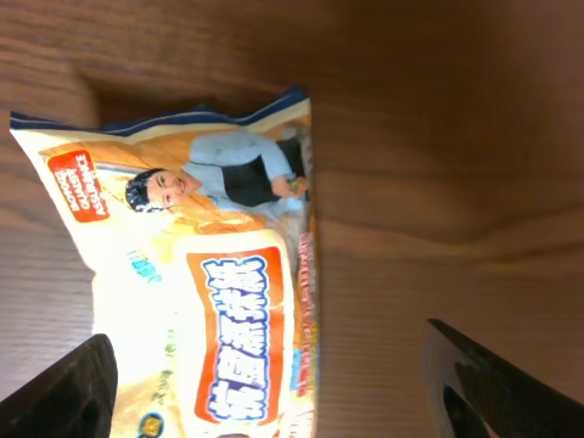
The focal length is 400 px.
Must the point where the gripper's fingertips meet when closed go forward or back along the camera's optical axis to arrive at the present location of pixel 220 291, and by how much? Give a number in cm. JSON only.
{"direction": "forward", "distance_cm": 7.0}

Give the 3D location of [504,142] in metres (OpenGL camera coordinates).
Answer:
(0.122, 0.044, -0.239)

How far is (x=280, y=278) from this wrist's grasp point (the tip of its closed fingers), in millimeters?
73

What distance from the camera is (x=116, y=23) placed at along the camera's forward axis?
0.185 meters

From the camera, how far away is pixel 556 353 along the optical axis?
265 mm

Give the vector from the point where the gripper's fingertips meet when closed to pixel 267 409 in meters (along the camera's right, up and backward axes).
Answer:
(-0.003, -0.052, -0.085)

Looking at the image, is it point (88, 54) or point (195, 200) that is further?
point (88, 54)

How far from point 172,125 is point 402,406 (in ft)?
0.690

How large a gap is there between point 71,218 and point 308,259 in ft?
0.339

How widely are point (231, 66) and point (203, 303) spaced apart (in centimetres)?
12.0

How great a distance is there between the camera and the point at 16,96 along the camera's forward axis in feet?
0.587

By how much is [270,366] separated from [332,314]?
0.208 feet

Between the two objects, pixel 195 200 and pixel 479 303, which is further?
pixel 479 303

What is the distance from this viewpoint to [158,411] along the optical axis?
0.569 feet

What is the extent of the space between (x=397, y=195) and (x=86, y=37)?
181 mm

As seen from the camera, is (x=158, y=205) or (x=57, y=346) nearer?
(x=158, y=205)

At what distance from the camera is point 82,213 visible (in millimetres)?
148

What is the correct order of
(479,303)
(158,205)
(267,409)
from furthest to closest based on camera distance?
(479,303) > (267,409) > (158,205)

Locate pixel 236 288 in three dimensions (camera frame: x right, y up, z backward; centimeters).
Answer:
(-2.4, -2.9, -16.5)

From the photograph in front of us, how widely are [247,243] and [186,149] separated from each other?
4.6cm

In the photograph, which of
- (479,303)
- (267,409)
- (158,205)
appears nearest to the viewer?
(158,205)

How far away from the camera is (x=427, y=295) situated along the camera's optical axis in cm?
24.0

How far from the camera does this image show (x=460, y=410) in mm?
85

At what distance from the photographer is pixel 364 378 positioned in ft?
0.781

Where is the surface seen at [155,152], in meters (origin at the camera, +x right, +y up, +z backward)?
(-0.054, 0.026, -0.152)

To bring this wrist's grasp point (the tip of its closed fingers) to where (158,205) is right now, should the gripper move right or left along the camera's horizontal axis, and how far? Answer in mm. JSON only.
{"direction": "left", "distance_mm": 43}

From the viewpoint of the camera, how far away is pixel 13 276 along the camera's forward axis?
189 millimetres
